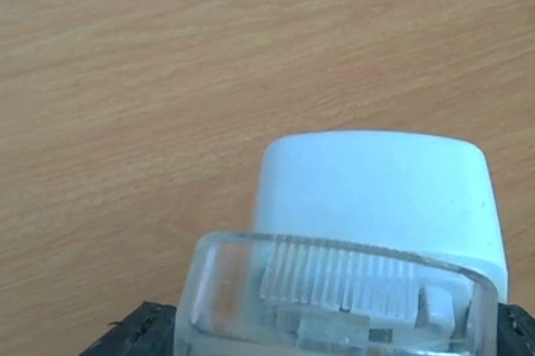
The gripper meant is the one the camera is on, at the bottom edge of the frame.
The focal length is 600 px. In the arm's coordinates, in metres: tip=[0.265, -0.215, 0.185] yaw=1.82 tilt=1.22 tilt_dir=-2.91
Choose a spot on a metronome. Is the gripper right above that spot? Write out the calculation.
Metronome: at (370, 211)
Spot straight below the gripper: (331, 340)
Gap right in the image ≈ 0.005 m
Gap up in the image ≈ 0.011 m
Image right, in the arm's axes = (cos(yaw), sin(yaw)) = (cos(1.82), sin(1.82)) = (-0.247, 0.969)
Image up, in the arm's axes = (-sin(yaw), cos(yaw)) = (-0.969, -0.247)
Move = gap right * image right + gap up * image up = 0.005 * (-0.247, 0.969) + 0.011 * (-0.969, -0.247) = (-0.012, 0.002) m
New position = tip + move = (0.265, -0.215) + (-0.012, 0.002) = (0.253, -0.213) m
Distance to move = sqrt((-0.012)^2 + 0.002^2) = 0.012 m
Lined up (within 0.02 m)? 0.012 < 0.02, so yes
